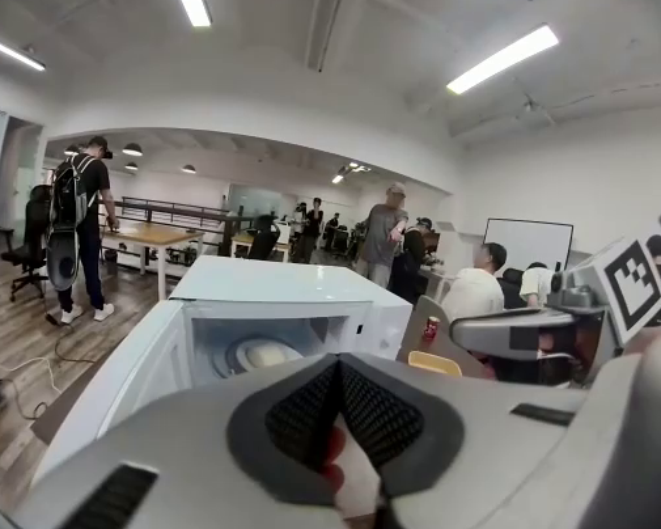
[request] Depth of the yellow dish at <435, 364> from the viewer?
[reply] 0.55 m
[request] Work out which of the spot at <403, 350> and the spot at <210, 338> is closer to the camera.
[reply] The spot at <210, 338>
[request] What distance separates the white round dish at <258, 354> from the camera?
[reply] 0.41 m
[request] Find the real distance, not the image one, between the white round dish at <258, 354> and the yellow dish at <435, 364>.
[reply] 0.53 m
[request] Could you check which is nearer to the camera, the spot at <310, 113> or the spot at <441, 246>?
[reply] The spot at <310, 113>
